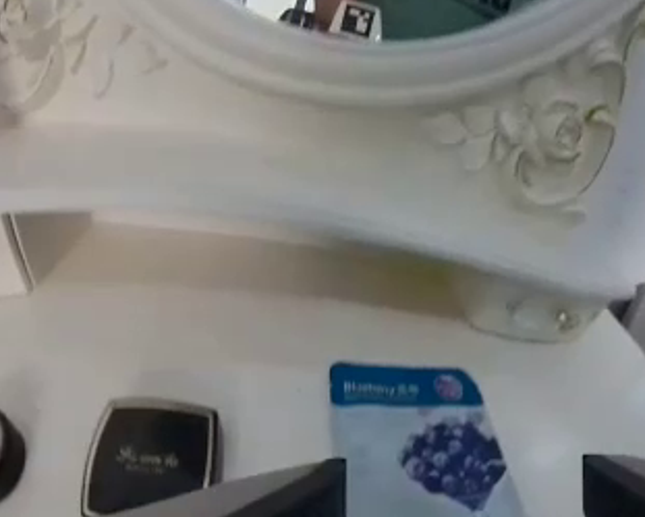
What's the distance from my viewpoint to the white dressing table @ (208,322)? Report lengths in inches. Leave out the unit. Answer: 9.7
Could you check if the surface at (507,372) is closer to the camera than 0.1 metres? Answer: no
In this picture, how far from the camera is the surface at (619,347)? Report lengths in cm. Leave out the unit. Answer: 26.7
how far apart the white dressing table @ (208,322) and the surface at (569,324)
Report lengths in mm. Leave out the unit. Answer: 322
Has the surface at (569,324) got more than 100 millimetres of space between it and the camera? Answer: yes
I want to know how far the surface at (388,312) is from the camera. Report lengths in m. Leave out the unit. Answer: 0.277
